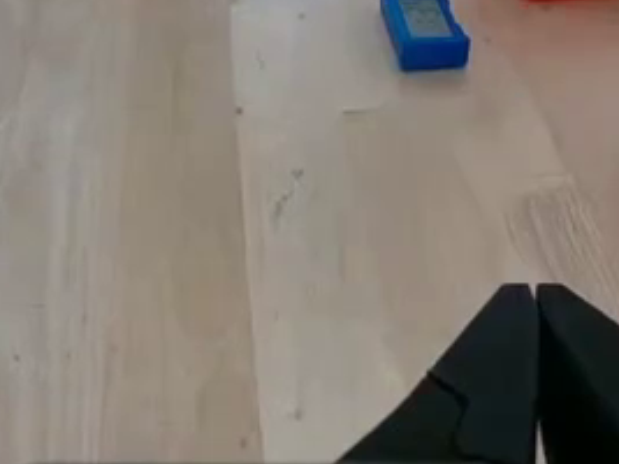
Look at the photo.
The distance from the camera to the blue block @ 425,22 is 38.2 cm.
The surface at 288,388 appears at a camera distance of 25.8 cm.
The surface at 193,151 appears at a camera distance of 33.7 cm.
Going straight from the surface at 432,151 to the blue block @ 425,22 covers 8.9 cm.
Looking at the surface at 545,1 and the surface at 82,430, the camera sits closer to the surface at 82,430.
